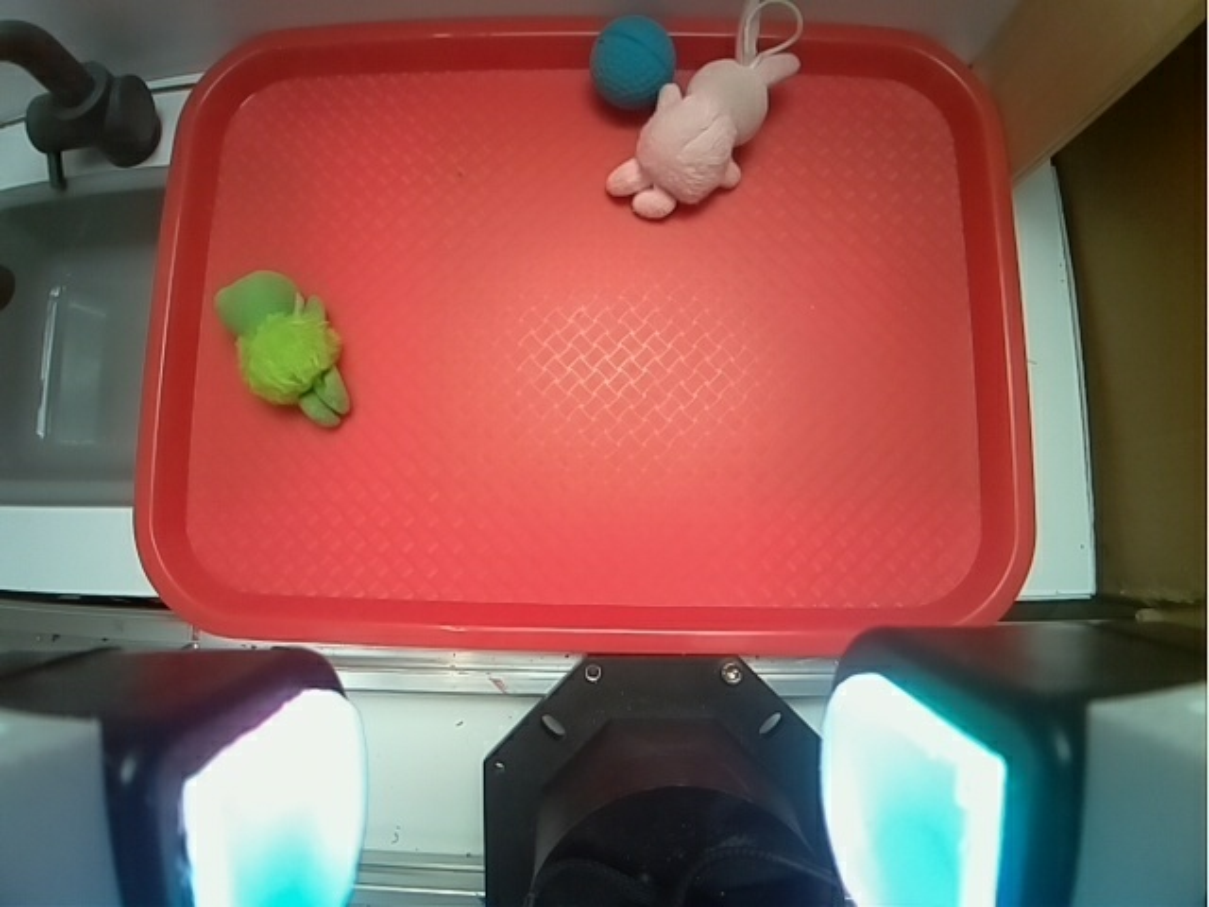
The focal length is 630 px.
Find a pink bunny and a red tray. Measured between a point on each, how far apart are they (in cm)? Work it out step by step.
Pink bunny: pixel (694, 138), depth ≈ 28.5 cm
Red tray: pixel (569, 577), depth ≈ 29.7 cm
Offset across the image ≈ 21.3 cm
Depth offset = 29.7 - 28.5 = 1.2 cm
Straight-line distance = √(offset across the image² + depth offset²) = √(21.3² + 1.2²) = 21.3 cm
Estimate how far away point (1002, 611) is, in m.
0.28
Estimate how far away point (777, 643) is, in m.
0.28
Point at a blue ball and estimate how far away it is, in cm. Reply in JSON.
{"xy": [631, 59], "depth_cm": 28.9}
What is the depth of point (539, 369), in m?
0.31
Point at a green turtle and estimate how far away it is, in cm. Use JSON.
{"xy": [286, 348], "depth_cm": 28.5}
